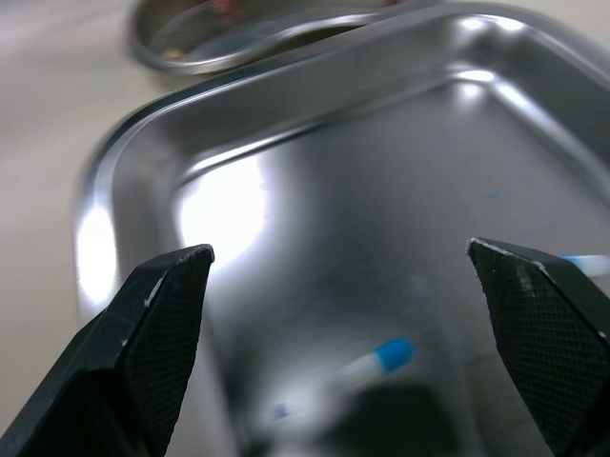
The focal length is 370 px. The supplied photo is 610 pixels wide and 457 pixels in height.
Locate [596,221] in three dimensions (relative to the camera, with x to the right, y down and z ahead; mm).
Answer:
(107, -3, 134)

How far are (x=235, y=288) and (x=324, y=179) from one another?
60 millimetres

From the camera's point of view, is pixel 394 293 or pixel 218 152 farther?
pixel 218 152

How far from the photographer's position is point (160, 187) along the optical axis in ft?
0.515

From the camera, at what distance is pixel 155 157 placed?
0.521 ft

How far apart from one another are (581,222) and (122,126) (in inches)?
7.16

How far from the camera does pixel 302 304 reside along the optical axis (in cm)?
12.8

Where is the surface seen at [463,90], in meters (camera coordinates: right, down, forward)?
(0.077, -0.067, 0.179)

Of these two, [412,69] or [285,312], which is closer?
[285,312]

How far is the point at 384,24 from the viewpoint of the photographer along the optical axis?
0.569 ft

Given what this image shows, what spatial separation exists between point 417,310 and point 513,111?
0.357 ft

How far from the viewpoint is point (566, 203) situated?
0.140 metres

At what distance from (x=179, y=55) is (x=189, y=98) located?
82mm

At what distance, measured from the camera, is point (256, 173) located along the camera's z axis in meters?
0.165

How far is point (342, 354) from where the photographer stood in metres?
0.117

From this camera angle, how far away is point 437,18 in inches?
6.85

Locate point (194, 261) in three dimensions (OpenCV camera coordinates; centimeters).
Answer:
(-2.6, 0.8, 8.7)

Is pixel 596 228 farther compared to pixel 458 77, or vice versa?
pixel 458 77

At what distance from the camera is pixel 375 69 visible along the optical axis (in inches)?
6.94

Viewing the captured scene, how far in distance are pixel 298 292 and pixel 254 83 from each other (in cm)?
9.5

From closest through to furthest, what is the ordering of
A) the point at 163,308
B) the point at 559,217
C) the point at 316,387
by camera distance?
the point at 163,308 → the point at 316,387 → the point at 559,217

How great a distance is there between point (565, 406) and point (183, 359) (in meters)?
0.073

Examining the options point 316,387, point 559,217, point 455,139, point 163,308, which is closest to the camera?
point 163,308
